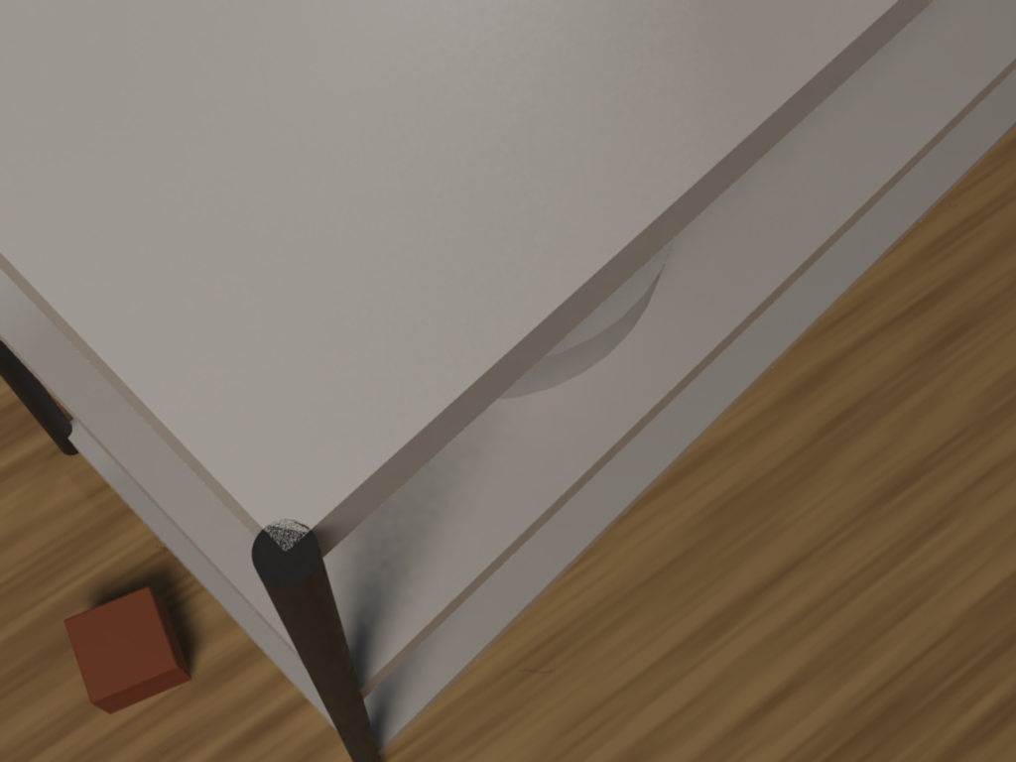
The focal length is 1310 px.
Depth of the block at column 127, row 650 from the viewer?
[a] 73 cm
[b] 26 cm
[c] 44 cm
[c] 44 cm
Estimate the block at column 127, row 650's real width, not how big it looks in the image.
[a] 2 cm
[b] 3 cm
[b] 3 cm
